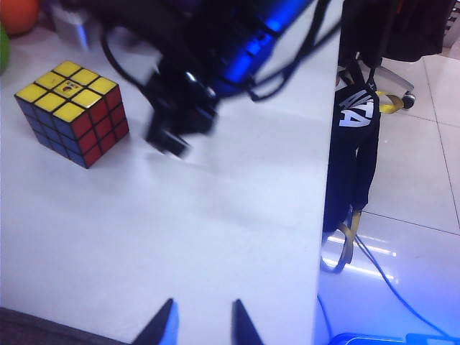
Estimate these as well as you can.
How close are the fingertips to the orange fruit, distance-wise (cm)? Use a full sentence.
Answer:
The orange fruit lies roughly 40.7 cm from the fingertips.
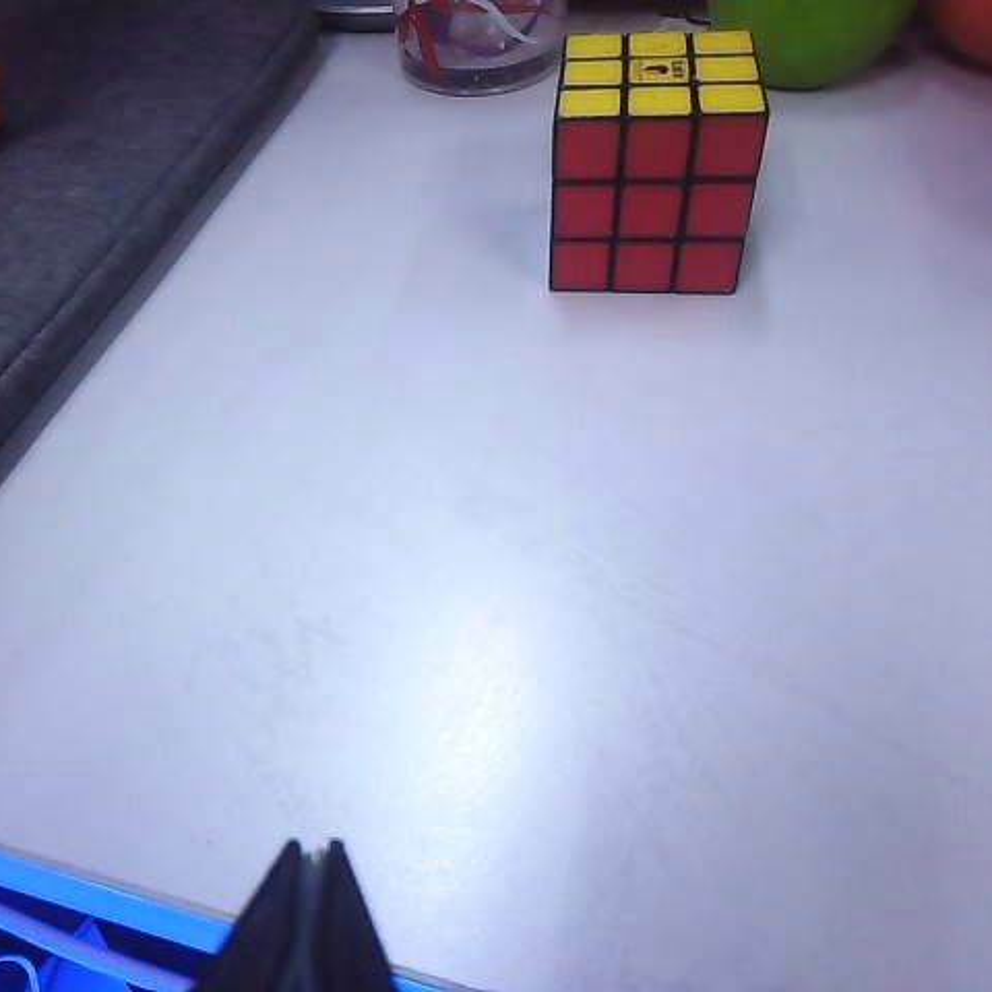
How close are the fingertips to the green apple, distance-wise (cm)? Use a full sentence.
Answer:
The green apple lies roughly 36.8 cm from the fingertips.
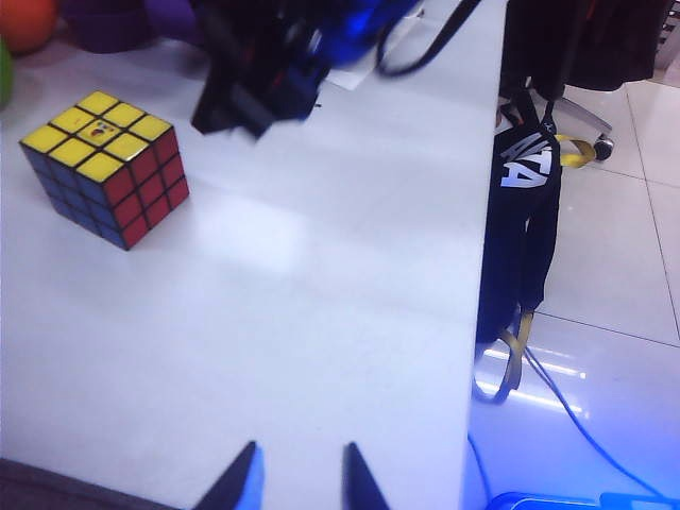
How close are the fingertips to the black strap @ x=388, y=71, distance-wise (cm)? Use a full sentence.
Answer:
The black strap @ x=388, y=71 lies roughly 39.9 cm from the fingertips.
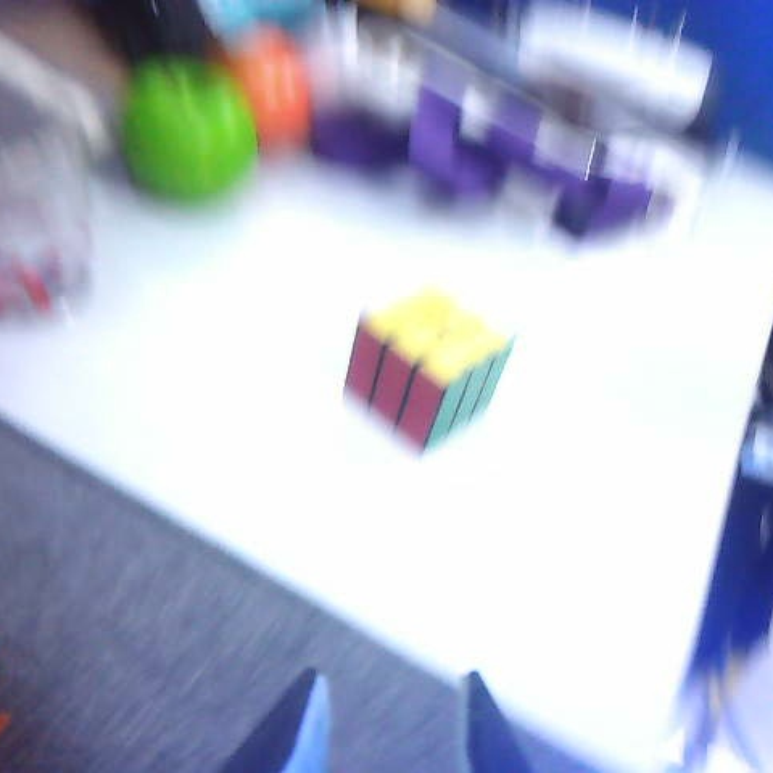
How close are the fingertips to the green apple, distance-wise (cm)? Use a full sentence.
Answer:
The green apple lies roughly 39.9 cm from the fingertips.
